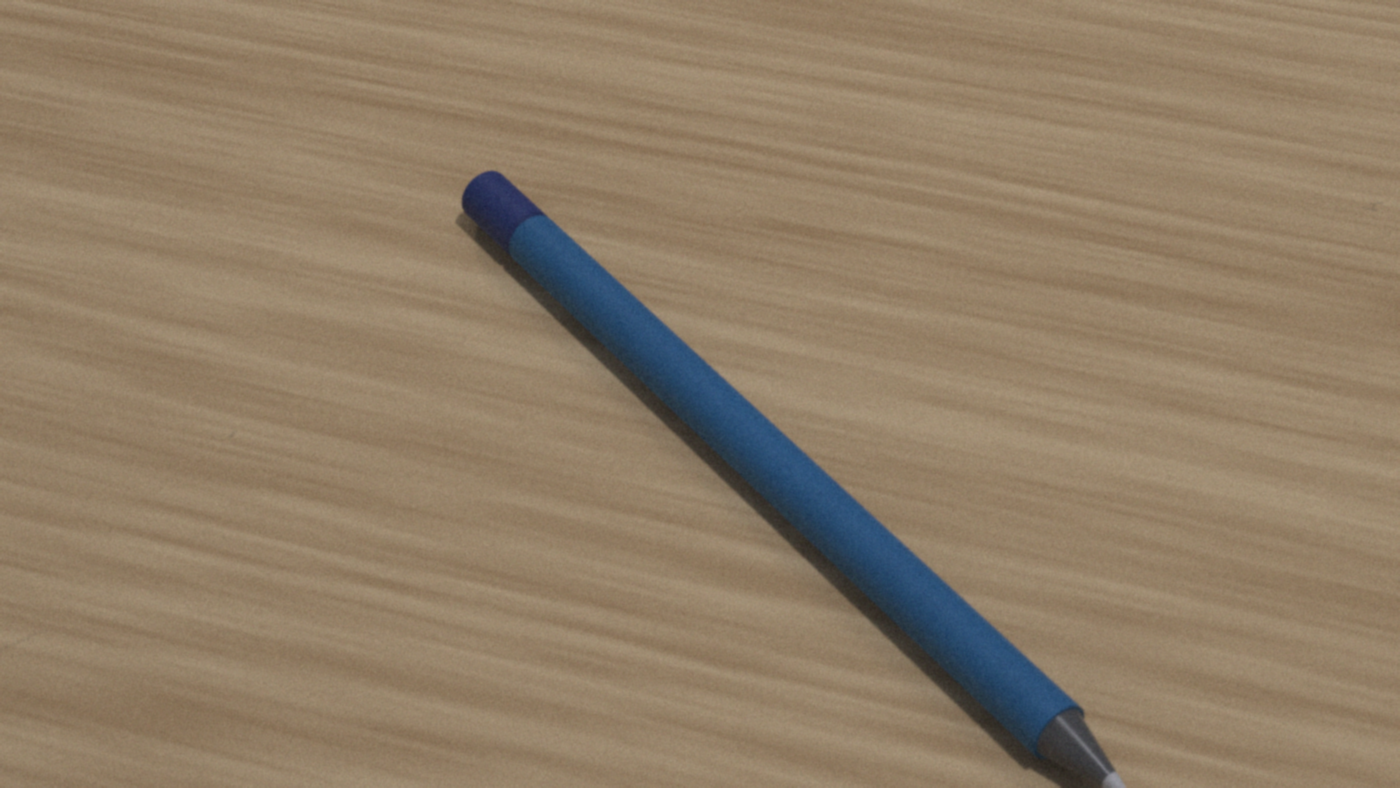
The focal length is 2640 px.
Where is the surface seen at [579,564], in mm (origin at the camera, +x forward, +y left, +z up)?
(334, 15, -22)

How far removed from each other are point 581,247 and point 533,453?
0.117ft

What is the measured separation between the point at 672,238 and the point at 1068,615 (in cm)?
8.9

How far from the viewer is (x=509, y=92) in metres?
0.408

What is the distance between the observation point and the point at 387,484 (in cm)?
34.6

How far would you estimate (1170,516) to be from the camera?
1.108 feet

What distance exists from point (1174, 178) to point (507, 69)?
0.104 meters

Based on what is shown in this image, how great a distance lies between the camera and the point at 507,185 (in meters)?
0.379

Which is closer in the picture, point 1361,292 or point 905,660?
point 905,660

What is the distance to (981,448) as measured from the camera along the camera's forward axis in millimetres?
348

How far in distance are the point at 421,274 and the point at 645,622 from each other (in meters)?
0.075

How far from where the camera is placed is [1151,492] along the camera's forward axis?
0.341 meters

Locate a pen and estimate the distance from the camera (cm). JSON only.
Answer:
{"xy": [794, 485], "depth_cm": 33.3}

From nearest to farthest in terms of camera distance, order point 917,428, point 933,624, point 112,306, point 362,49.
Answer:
point 933,624
point 917,428
point 112,306
point 362,49

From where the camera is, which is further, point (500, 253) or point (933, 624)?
point (500, 253)

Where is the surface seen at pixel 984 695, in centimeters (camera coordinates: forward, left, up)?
(31.0, -3.3, -3.5)

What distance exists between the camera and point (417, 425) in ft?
1.161

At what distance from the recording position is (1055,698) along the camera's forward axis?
1.003ft
